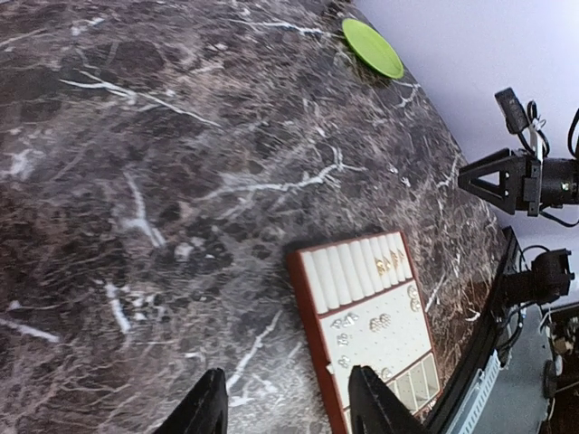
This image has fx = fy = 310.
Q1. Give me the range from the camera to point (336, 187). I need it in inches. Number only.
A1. 13.7

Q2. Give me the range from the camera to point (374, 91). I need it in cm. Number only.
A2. 47.4

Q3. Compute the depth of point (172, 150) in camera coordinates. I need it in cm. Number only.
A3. 26.4

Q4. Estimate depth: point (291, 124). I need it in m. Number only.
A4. 0.347

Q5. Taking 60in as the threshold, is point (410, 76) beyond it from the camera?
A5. No

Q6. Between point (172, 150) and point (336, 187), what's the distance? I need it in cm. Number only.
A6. 18.3

